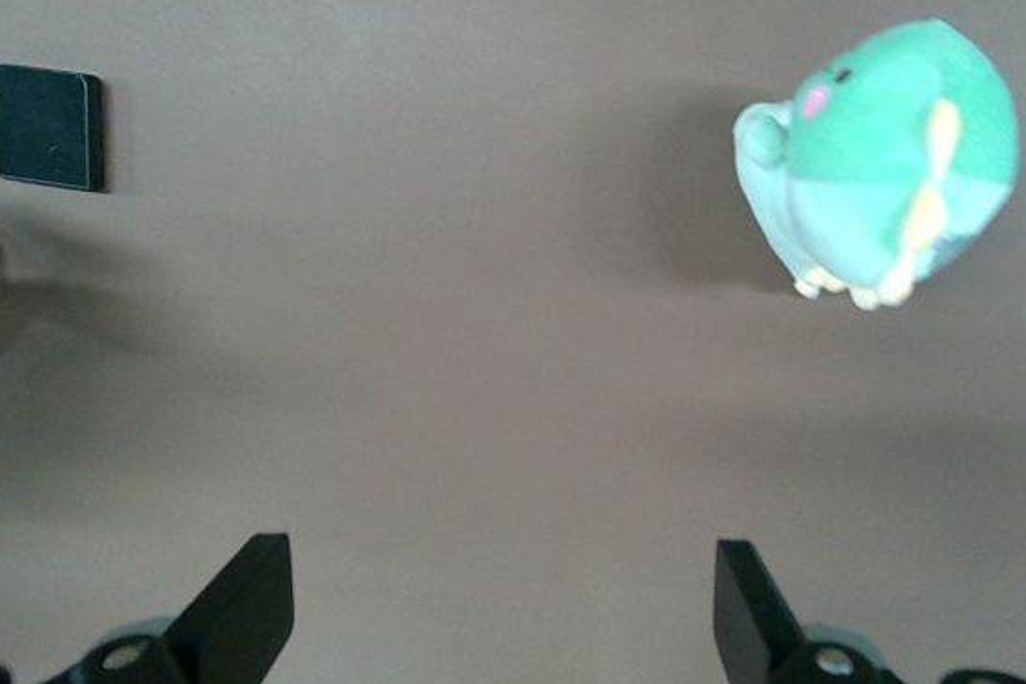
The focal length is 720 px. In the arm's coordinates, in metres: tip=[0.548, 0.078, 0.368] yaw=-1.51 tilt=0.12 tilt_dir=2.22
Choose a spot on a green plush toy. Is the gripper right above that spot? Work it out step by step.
Green plush toy: at (874, 174)
Spot straight below the gripper: (589, 283)
Error right in the image ≈ 0.138 m
Error up in the image ≈ 0.080 m
Image right, in the arm's axes = (cos(yaw), sin(yaw)) = (cos(-1.51), sin(-1.51)) = (0.061, -0.998)
Image up, in the arm's axes = (-sin(yaw), cos(yaw)) = (0.998, 0.061)
Move = error right · image right + error up · image up = 0.138 · (0.061, -0.998) + 0.080 · (0.998, 0.061) = (0.088, -0.133) m
Target = tip + move = (0.548, 0.078) + (0.088, -0.133) = (0.636, -0.055) m
Distance to move = √(0.088² + (-0.133)²) = 0.159 m
Lined up (within 0.02 m)? 0.159 ≥ 0.02, so no
